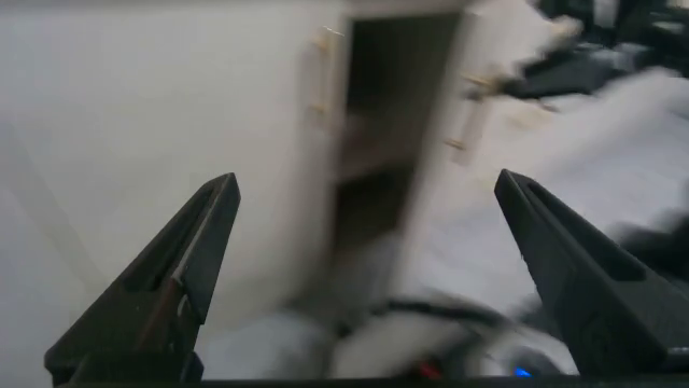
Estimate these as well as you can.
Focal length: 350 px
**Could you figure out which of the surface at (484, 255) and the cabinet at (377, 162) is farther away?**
the surface at (484, 255)

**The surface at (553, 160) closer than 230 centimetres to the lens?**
yes

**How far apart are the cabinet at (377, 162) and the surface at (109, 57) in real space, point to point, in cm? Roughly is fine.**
about 47 centimetres

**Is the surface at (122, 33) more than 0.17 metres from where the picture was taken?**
yes

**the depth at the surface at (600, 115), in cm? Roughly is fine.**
about 127 centimetres

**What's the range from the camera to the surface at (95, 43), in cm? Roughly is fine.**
about 30 centimetres

